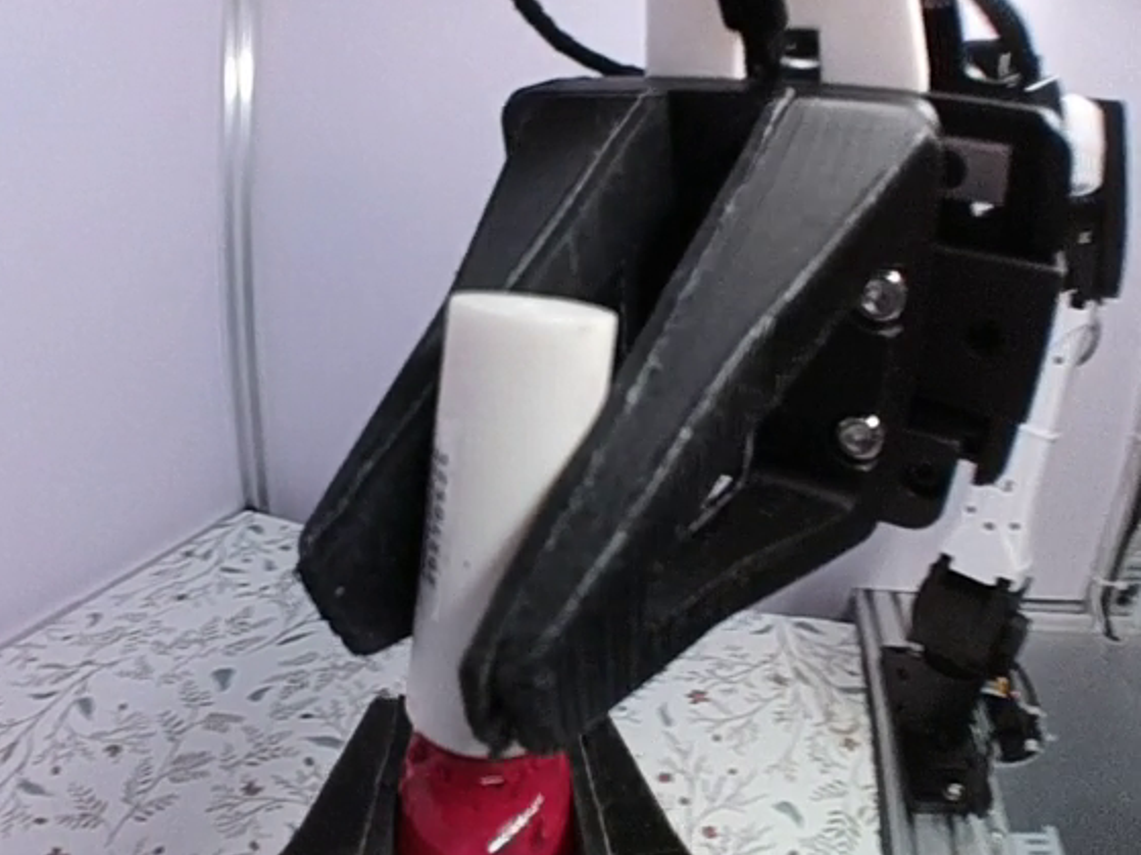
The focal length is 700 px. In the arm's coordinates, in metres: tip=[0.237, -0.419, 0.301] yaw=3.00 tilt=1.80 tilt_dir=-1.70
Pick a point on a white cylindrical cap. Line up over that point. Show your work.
White cylindrical cap: at (525, 358)
Where the gripper would land: (483, 726)
Error right in the picture ≈ 0.002 m
Error up in the picture ≈ -0.024 m, ignoring height (the point only appears above the landing spot because of the viewpoint)
Picture right, in the arm's axes = (cos(yaw), sin(yaw)) = (cos(3.00), sin(3.00)) = (-0.990, 0.141)
Picture up, in the arm's axes = (-sin(yaw), cos(yaw)) = (-0.141, -0.990)
Move = error right × picture right + error up × picture up = 0.002 × (-0.990, 0.141) + (-0.024) × (-0.141, -0.990) = (0.001, 0.024) m
Goal = tip + move = (0.237, -0.419) + (0.001, 0.024) = (0.238, -0.395) m
Length of the move = √(0.001² + 0.024²) = 0.024 m
Lined up already (within 0.02 m)? 0.024 ≥ 0.02, so no
